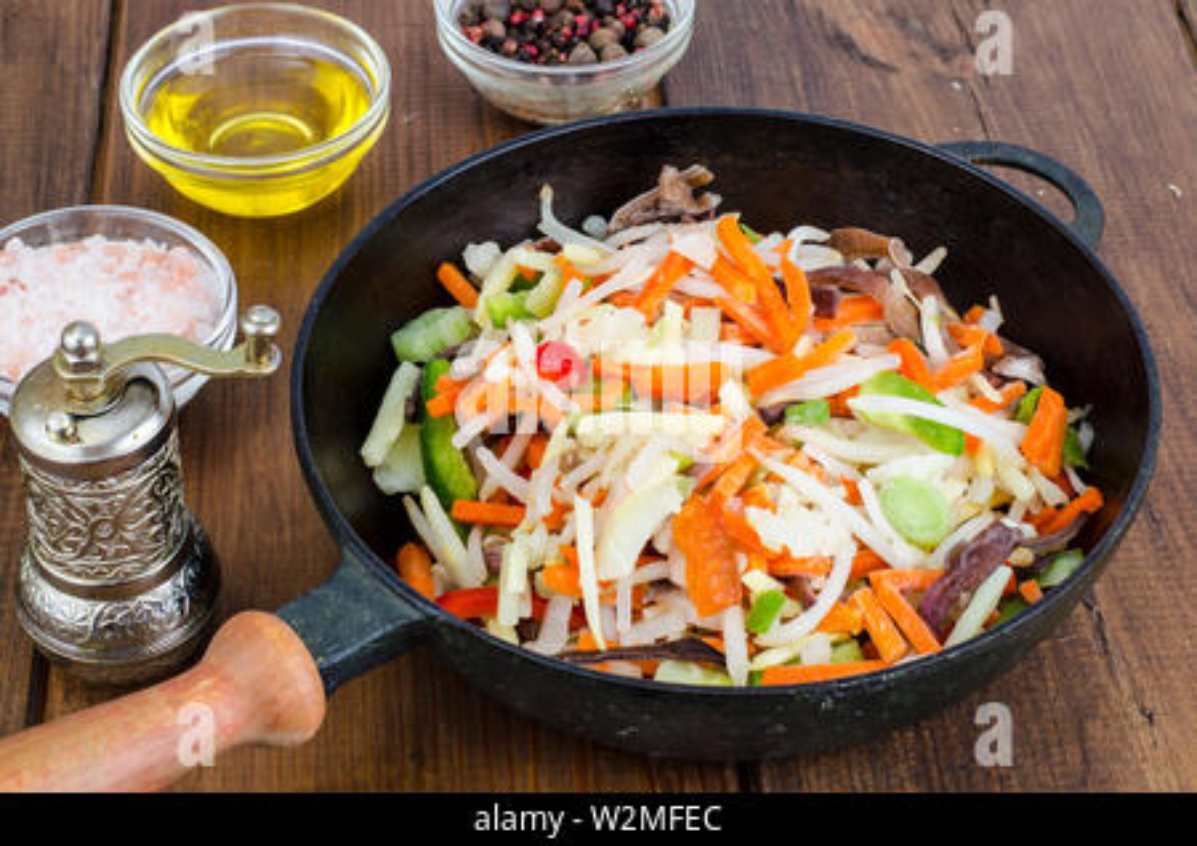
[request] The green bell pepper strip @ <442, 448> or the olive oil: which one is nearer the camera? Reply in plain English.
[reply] The green bell pepper strip, it seems.
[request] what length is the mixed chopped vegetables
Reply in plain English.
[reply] close to 21.0 cm
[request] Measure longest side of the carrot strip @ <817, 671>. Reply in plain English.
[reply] I'd say 3.3 cm.
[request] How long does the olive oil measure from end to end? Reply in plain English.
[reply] Roughly 9.0 cm at its longest.
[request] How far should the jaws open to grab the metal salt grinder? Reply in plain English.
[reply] It's about 4.5 cm across.
